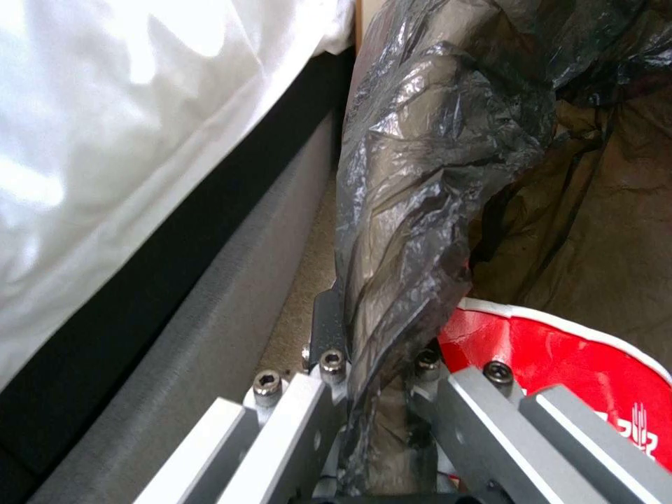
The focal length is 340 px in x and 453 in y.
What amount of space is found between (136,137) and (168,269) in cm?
14.5

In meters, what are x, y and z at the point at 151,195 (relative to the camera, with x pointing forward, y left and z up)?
(0.286, 0.153, 0.037)

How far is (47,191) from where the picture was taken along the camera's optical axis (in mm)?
208

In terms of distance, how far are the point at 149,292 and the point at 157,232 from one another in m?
0.051

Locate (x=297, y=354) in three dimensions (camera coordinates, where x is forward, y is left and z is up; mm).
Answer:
(584, 64, -128)

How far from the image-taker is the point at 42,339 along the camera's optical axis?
234mm

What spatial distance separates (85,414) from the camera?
1.051ft

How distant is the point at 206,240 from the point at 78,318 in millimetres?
159

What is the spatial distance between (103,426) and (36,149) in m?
0.218

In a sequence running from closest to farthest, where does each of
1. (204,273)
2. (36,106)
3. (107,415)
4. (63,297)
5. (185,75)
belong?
(36,106) < (63,297) < (185,75) < (107,415) < (204,273)

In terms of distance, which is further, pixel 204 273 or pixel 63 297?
pixel 204 273

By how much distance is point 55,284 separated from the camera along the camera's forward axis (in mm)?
232

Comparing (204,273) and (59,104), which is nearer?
(59,104)

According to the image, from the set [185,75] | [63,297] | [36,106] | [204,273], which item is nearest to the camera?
[36,106]

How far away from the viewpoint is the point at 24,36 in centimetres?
19.4

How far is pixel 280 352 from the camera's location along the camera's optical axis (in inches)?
22.96

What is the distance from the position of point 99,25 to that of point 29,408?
0.745 feet

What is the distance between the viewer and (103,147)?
0.233m

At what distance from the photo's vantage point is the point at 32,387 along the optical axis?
266mm

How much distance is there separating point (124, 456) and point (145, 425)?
0.085ft

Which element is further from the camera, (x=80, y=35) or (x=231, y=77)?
(x=231, y=77)

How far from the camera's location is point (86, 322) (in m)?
0.294

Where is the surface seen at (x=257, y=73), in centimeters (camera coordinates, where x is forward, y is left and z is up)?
(36.5, 8.2, 14.5)
